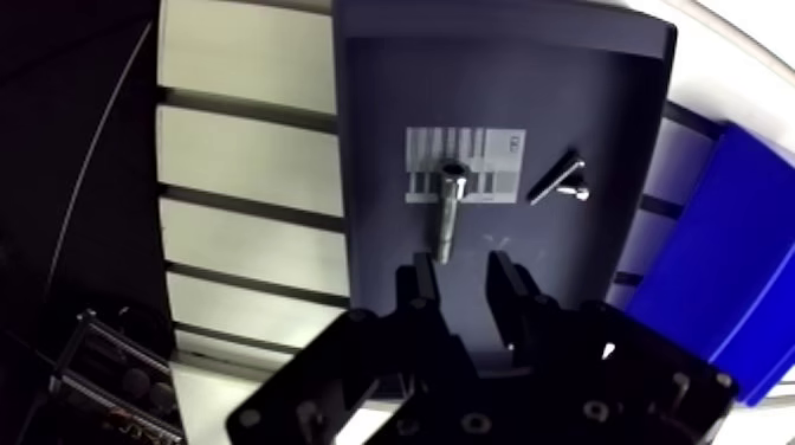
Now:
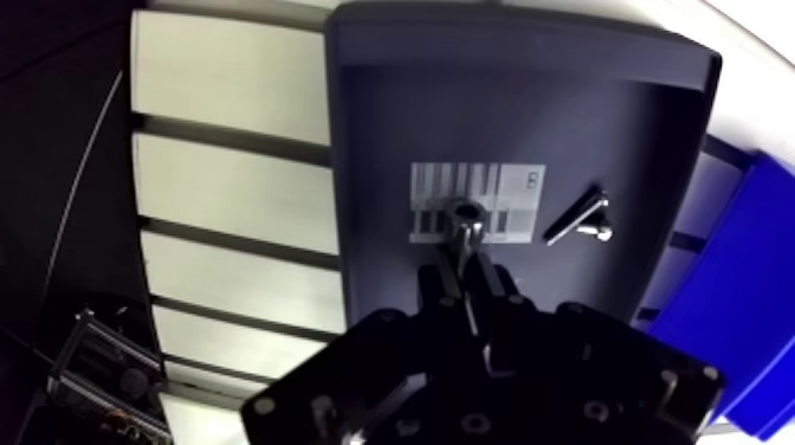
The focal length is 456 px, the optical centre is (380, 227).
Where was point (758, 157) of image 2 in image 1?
[728, 128]
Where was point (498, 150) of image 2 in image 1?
[483, 116]
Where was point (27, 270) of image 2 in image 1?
[29, 271]
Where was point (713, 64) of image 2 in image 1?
[670, 35]
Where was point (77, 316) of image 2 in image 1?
[79, 316]
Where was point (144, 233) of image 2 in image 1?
[163, 200]
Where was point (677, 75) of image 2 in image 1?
[637, 44]
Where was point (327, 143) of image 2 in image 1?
[333, 112]
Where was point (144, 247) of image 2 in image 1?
[162, 214]
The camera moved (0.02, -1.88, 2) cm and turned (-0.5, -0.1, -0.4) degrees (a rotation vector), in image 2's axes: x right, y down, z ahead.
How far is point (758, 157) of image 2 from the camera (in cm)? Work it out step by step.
In image 1: (728, 128)
Lens distortion: too large to triangulate
Depth ~ 15.6 cm
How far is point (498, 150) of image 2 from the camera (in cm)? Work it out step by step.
In image 1: (483, 116)
Lens distortion: small
Corrected for the turn = (483, 116) rotated by (0.5, 0.1, 0.4) degrees = (485, 112)
Parallax in y = 112 - 150 = -38 px
Pixels from centre = 112 - 227 = -115 px
Depth = (focal length * move down - pixels from centre * move ahead) / parallax = (456 * (-1.88) - (-115) * 2) / (-38) = (-857.28 - (-230)) / (-38) = -627.28 / (-38) = 16.5 cm
